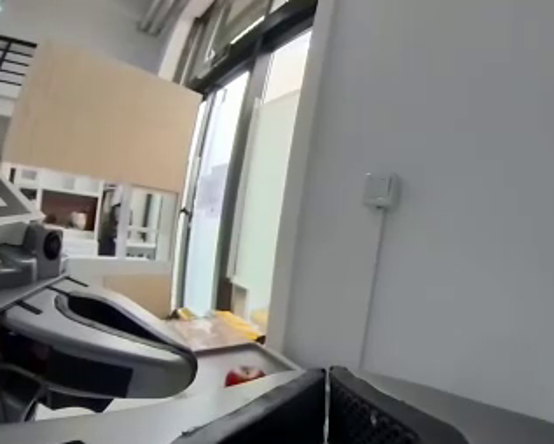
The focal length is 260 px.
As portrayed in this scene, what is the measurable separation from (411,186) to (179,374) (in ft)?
1.95

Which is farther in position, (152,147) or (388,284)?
(152,147)

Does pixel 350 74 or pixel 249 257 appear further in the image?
pixel 249 257

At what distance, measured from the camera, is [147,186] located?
4.922 feet

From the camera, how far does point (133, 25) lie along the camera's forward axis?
3.70m

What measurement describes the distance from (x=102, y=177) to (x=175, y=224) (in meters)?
0.52

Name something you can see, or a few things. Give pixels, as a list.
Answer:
- apple (249, 371)

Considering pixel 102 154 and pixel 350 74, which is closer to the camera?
pixel 350 74

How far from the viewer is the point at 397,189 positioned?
590mm

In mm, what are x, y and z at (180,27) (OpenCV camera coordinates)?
(-1624, -3089, 3710)

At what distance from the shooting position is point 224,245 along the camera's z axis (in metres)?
1.83

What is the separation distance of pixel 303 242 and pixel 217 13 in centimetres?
400.9

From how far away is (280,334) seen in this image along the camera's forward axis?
0.82 m

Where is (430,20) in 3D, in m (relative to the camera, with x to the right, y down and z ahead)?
(0.397, -0.575, 0.556)

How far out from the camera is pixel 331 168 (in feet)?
2.49

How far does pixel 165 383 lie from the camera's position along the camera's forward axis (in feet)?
0.40

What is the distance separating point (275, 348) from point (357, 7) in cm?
122.0

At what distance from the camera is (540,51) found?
0.34 meters
